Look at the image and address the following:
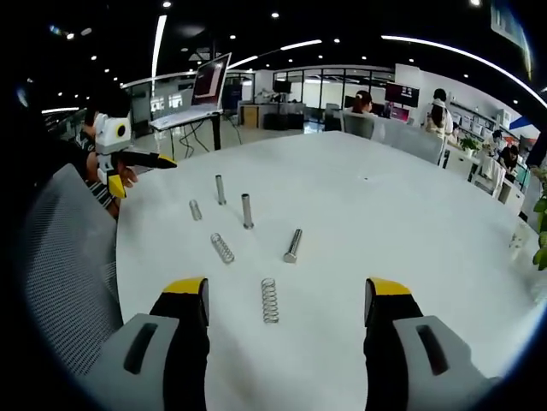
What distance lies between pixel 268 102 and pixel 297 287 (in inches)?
207.93

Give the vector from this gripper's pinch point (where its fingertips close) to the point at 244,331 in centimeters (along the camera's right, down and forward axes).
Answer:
(-4.0, 7.0, 2.3)

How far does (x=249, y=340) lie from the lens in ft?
0.46

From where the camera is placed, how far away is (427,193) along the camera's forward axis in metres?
0.43

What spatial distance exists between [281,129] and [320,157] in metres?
4.48

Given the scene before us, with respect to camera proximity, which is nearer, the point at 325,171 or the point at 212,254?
the point at 212,254

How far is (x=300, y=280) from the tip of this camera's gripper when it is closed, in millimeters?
91

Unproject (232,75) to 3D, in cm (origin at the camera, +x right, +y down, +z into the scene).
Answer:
(-148.4, -388.9, 444.6)

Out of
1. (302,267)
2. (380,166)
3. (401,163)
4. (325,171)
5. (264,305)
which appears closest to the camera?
(264,305)

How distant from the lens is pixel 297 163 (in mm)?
552

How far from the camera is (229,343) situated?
0.14 m

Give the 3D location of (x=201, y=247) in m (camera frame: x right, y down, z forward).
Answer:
(-0.118, 0.067, 0.248)

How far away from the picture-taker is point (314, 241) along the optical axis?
0.879 feet

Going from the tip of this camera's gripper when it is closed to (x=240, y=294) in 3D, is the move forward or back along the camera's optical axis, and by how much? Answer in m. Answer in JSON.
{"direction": "forward", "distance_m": 0.062}

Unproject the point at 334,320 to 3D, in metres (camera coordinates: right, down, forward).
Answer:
(0.059, 0.127, 0.159)

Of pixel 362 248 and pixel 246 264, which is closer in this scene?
pixel 246 264

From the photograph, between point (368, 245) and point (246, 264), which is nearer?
point (246, 264)

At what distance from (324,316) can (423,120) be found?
450.8cm

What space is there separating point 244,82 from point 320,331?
6049 millimetres

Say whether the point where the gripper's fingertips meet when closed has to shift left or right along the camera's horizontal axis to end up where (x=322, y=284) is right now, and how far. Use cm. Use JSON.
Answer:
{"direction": "right", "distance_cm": 4.8}

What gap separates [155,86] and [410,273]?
6168 millimetres

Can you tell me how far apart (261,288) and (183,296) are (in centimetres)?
14.8

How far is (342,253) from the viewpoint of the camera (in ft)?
0.80

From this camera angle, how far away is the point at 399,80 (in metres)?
2.89

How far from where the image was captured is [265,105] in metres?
4.40

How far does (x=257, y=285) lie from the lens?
20.0 centimetres

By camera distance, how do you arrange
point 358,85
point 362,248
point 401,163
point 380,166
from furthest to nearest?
point 358,85 → point 401,163 → point 380,166 → point 362,248
